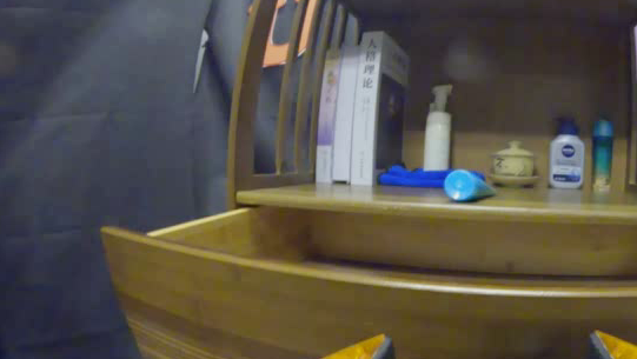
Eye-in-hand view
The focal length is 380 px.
depth from camera for the pulled-out drawer seen at 486,317
A) 10.3 inches B) 5.1 inches C) 7.2 inches
=> B)
Which one is closer up, the spot at 201,330 or the spot at 509,350?
A) the spot at 509,350 B) the spot at 201,330
=> A)
Looking at this photo, would you say the spot at 246,8 is nearer to the camera than the spot at 439,5?
A) No B) Yes
=> A)
From this vantage point, how far off is the spot at 317,219?
A) 9.7 inches B) 20.7 inches C) 4.5 inches D) 2.1 inches
=> B)
How much distance separates the camera from the spot at 465,112?
A) 25.5 inches B) 16.5 inches
=> A)
What is the depth value of the spot at 349,42?
A) 52.7 inches B) 28.2 inches
=> B)
How far apart are the spot at 201,330 and the pulled-out drawer seen at 486,317 in real space, point to point?
A) 6.5 inches B) 3.8 inches
=> A)
